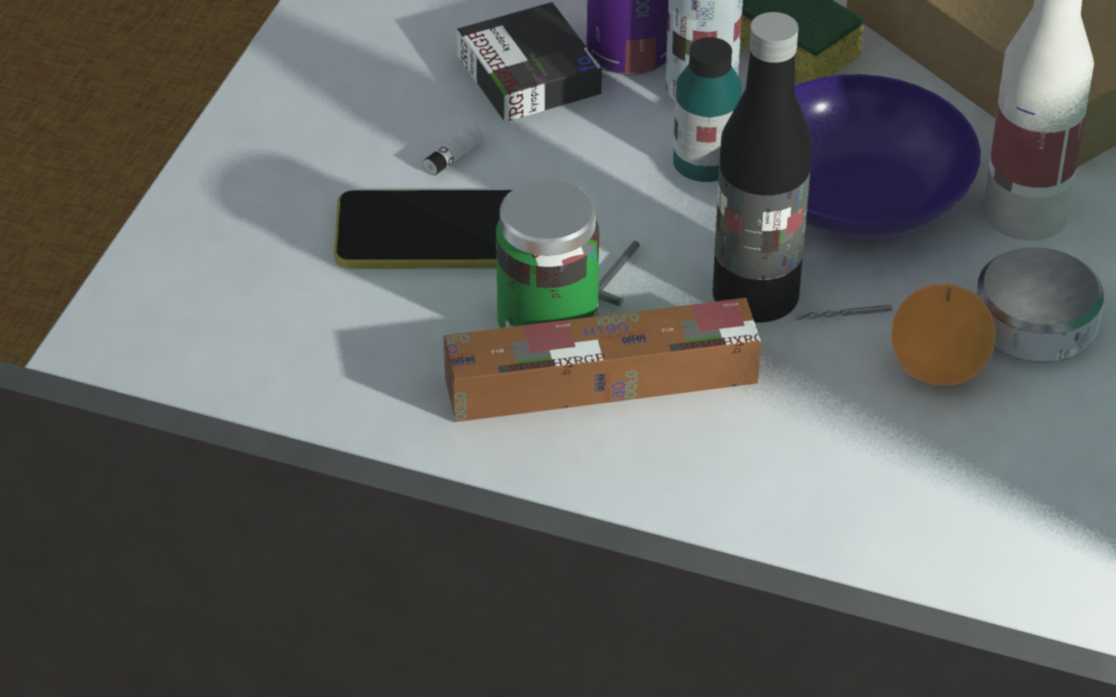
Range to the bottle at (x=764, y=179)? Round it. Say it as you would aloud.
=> one hundred ninety-two centimetres
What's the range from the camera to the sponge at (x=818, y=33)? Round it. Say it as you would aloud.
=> two hundred eighteen centimetres
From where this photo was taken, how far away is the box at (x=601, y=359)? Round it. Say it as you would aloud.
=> one hundred ninety-three centimetres
